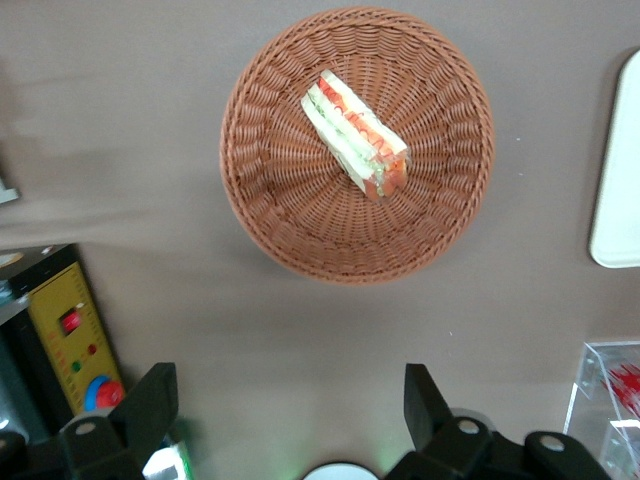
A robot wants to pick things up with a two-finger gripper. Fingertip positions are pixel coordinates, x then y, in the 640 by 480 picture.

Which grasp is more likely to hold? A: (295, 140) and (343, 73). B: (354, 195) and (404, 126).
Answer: B

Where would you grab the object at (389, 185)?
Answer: [[343, 187], [399, 119]]

